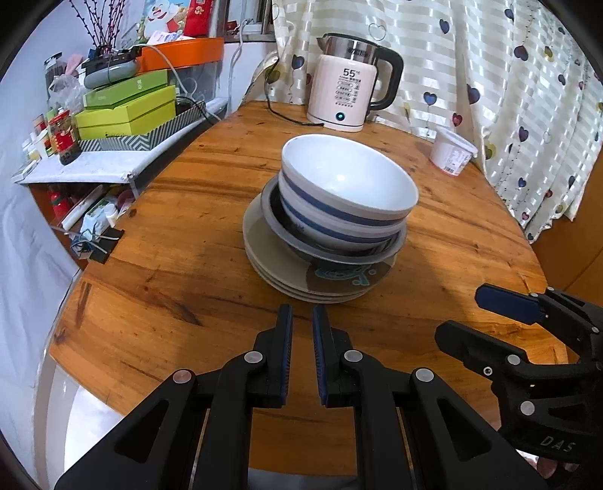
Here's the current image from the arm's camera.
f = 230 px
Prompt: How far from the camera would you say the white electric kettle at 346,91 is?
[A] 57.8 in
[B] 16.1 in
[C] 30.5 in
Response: B

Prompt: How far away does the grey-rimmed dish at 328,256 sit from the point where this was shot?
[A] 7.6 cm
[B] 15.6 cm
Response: B

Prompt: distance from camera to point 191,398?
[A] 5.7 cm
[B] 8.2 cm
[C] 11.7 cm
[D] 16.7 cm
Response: A

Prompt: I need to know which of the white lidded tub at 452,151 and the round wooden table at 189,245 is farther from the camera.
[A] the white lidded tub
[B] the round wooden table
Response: A

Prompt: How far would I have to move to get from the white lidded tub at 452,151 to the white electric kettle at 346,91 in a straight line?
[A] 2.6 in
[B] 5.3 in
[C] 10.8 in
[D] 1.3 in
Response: C

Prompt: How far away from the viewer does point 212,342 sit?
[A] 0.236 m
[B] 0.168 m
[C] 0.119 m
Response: B

